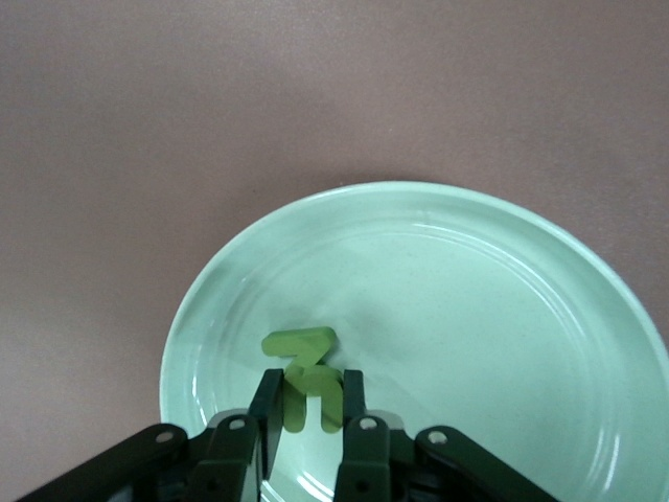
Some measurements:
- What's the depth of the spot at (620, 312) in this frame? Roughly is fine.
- Depth: 137 millimeters.
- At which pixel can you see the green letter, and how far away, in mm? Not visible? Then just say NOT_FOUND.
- (303, 354), 168 millimeters
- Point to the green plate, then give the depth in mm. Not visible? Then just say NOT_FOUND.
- (502, 314), 164 millimeters
